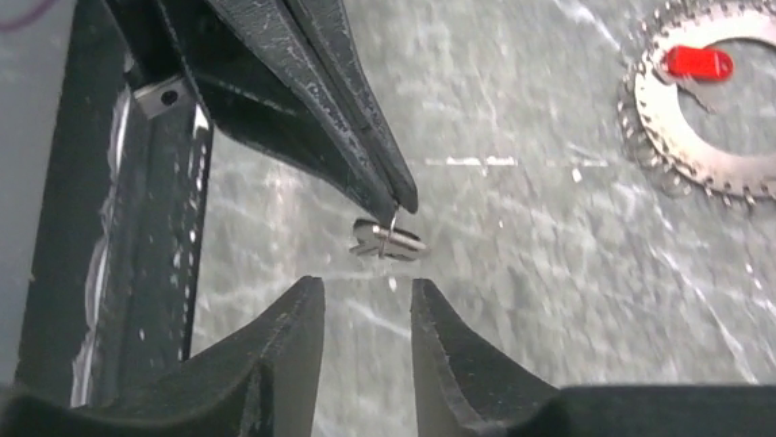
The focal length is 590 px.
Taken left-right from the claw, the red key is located 212 millimetres to the right.
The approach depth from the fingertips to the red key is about 253 millimetres.
